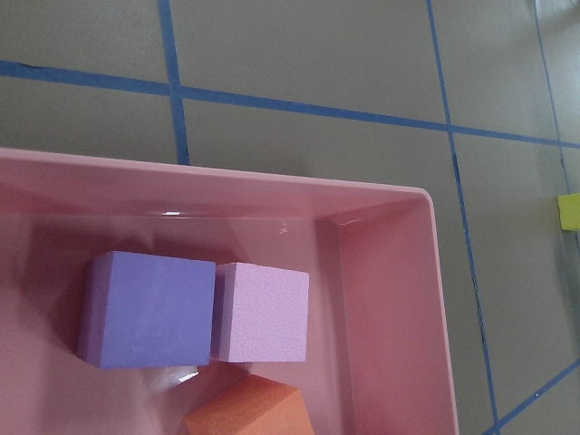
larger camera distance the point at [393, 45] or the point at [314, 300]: The point at [393, 45]
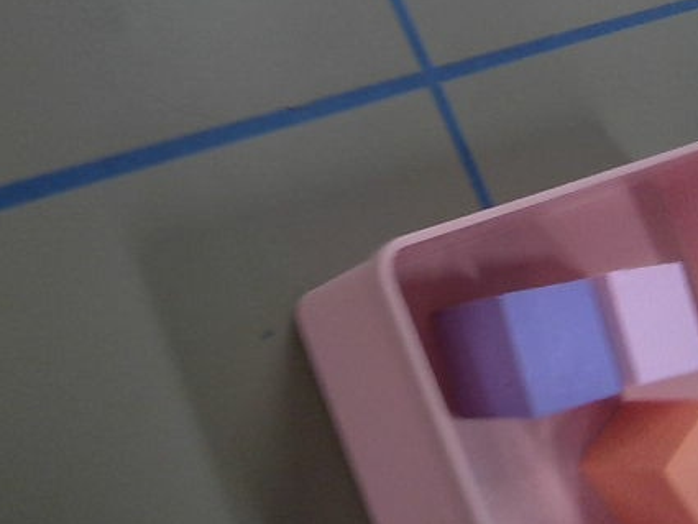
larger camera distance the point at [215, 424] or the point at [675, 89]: The point at [675, 89]
